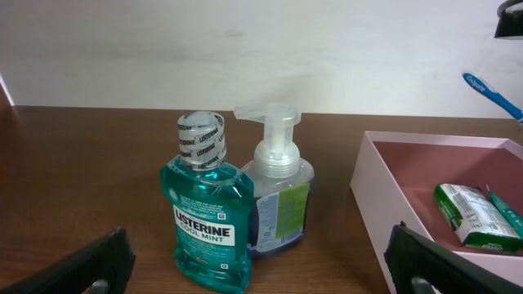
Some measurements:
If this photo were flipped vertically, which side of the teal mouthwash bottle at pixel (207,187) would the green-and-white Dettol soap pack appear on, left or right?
right
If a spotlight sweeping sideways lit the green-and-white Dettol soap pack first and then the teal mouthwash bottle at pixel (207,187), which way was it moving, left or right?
left
